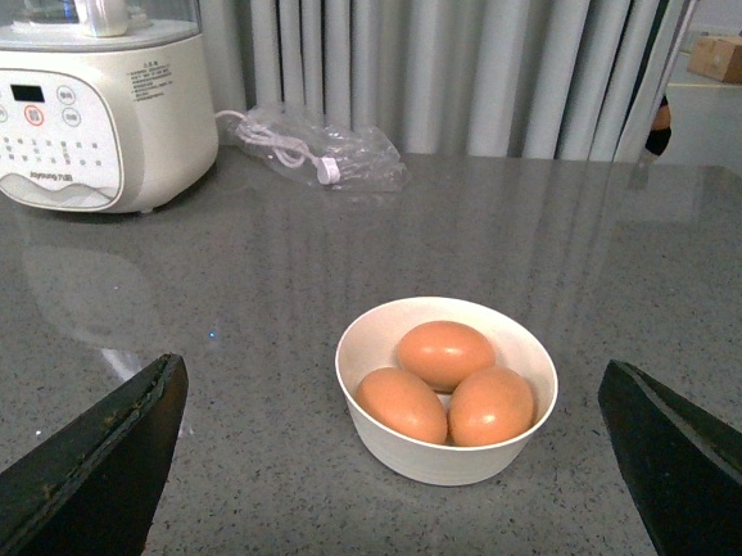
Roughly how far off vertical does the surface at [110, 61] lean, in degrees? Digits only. 14
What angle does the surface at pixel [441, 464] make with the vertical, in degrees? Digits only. 14
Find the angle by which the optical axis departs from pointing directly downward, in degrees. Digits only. 58
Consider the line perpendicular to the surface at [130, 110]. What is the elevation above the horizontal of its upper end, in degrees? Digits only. 4
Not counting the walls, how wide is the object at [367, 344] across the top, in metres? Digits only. 0.11
